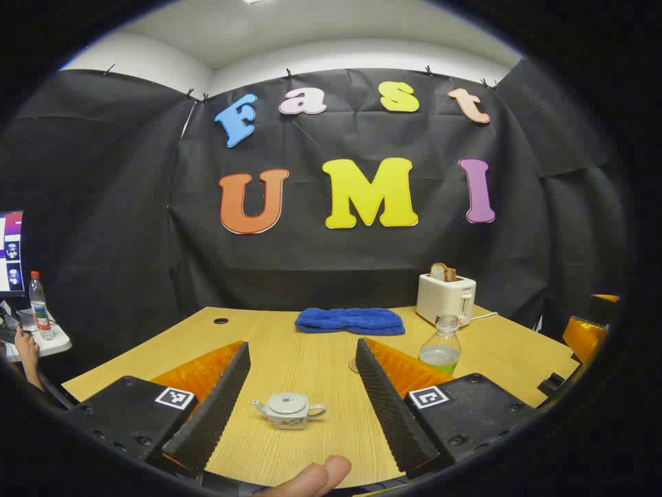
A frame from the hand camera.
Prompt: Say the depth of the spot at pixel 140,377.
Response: Approx. 23.7 cm

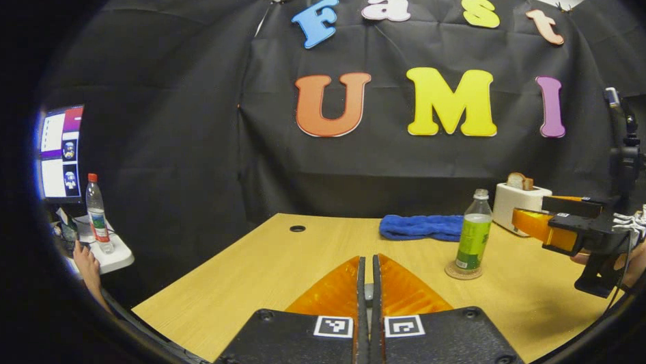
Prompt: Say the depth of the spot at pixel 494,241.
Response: Approx. 45.1 cm

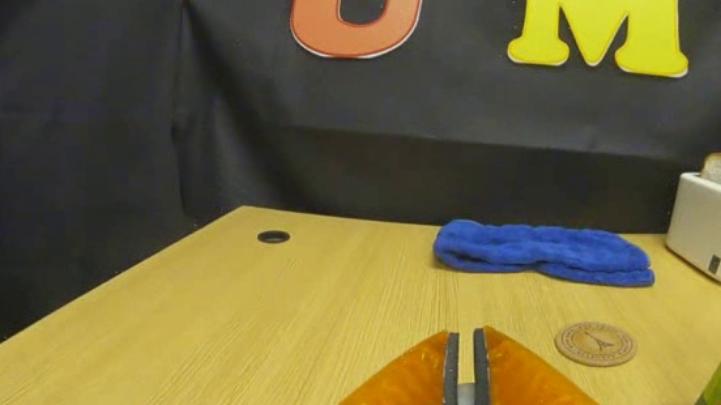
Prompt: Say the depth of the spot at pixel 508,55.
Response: Approx. 64.3 cm

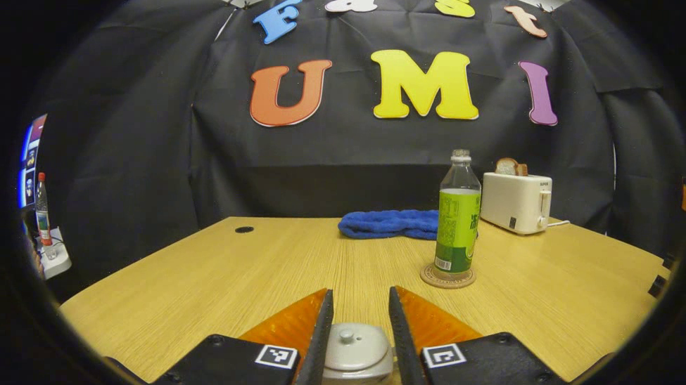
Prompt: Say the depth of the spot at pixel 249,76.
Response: Approx. 72.8 cm

